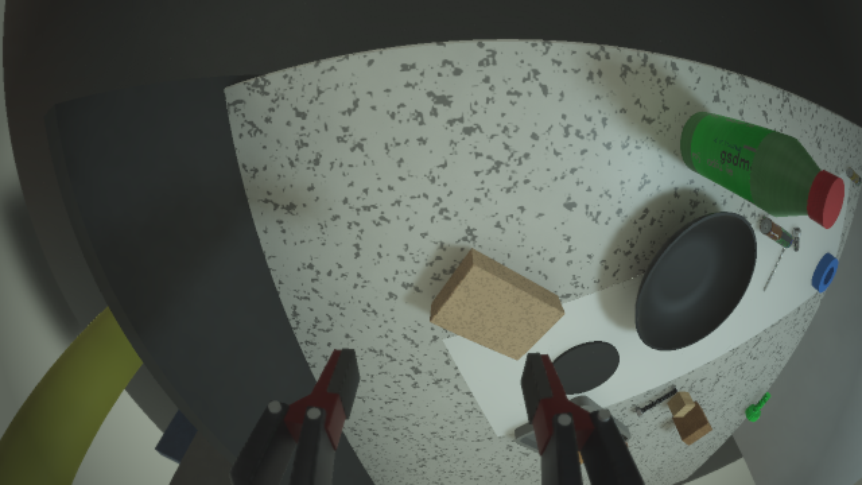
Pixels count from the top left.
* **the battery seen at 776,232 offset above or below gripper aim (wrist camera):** up 1.1 in
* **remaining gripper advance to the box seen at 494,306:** 4.4 in
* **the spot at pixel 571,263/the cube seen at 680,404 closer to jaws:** the spot at pixel 571,263
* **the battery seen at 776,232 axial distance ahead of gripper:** 4.3 in
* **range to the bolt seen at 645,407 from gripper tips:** 15.9 in
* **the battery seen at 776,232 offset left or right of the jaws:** right 13.9 in
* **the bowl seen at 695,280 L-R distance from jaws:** right 10.1 in
